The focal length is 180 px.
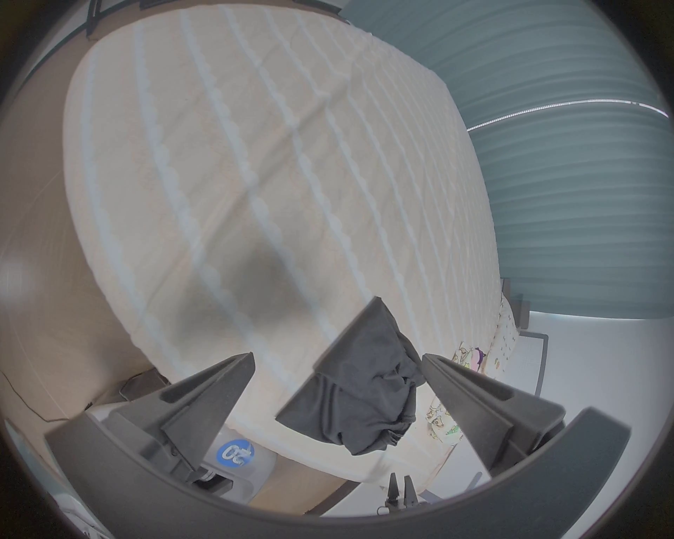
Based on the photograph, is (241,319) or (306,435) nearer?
(241,319)

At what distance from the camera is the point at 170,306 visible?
0.127 m

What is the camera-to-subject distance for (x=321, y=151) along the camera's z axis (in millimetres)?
213

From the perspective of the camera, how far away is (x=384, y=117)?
0.944ft

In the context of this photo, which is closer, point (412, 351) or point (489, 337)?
point (412, 351)

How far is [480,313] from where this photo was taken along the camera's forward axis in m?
0.687

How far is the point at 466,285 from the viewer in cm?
53.2

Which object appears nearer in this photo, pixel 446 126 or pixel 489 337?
pixel 446 126

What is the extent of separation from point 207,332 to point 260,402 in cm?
10.2

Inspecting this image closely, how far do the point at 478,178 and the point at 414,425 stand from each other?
110.9 cm

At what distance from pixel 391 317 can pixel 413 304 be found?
78 mm

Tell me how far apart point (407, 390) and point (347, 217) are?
0.339m

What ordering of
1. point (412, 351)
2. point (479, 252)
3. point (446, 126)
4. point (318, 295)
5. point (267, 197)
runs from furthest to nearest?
point (479, 252) > point (446, 126) > point (412, 351) > point (318, 295) > point (267, 197)

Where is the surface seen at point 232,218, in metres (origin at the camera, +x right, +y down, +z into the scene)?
(-0.099, -0.049, 0.158)

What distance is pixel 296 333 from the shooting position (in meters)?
0.198

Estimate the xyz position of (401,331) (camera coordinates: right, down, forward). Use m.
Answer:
(0.122, 0.116, 0.316)

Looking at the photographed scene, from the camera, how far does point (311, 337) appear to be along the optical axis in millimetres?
210

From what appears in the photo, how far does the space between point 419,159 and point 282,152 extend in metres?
0.324

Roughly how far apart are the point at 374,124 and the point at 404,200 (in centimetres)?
15.1

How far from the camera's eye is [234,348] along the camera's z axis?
6.25 inches

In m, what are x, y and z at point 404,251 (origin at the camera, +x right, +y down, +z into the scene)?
(0.123, -0.032, 0.313)

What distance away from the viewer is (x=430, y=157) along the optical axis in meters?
0.389

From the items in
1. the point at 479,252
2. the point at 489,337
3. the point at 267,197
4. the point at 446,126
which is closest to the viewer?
the point at 267,197
